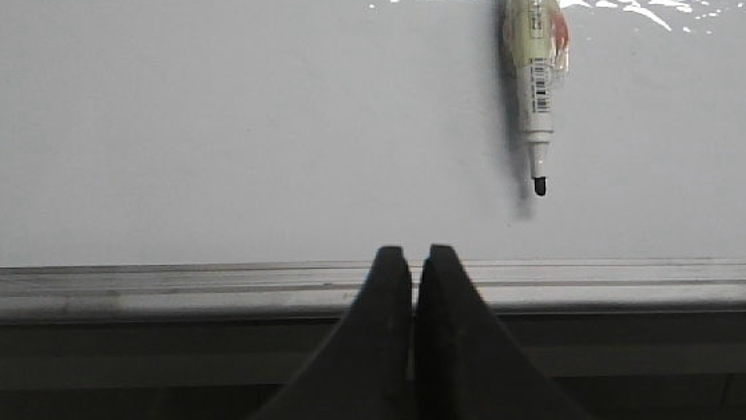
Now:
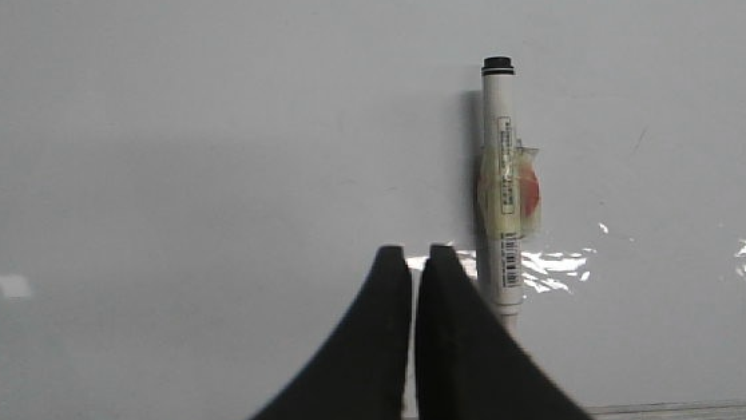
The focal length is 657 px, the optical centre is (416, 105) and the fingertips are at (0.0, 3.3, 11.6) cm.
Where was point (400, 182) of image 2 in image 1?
[421, 24]
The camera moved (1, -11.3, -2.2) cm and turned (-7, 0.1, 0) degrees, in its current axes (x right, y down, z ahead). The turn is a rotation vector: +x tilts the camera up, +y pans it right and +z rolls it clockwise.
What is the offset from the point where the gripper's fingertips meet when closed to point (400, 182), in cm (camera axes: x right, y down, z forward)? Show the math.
In image 1: (421, 24)
Lens distortion: small
Without the rotation = (421, 24) rotated by (7, -0.1, 0) degrees = (420, -59)
Parallax in y = -59 - 182 = -241 px
Pixels from centre = -59 - 105 = -164 px
Depth = (focal length * move down - pixels from centre * move ahead) / parallax = (657 * (-11.3) - (-164) * (-2.2)) / (-241) = (-7424.1 - 360.8) / (-241) = -7784.9 / (-241) = 32.3 cm
Right of the camera = (x - centre x) * depth / focal length = (400 - 416) * 32.3 / 657 = -0.8 cm
Down from the camera = (y - centre y) * depth / focal length = (182 - 105) * 32.3 / 657 = 3.8 cm
Offset = (right, down, depth) - fingertips = (-0.8, 3.8, 32.3) - (0.0, 3.3, 11.6) = (-0.8, 0.5, 20.7) cm
Between the fingers? no
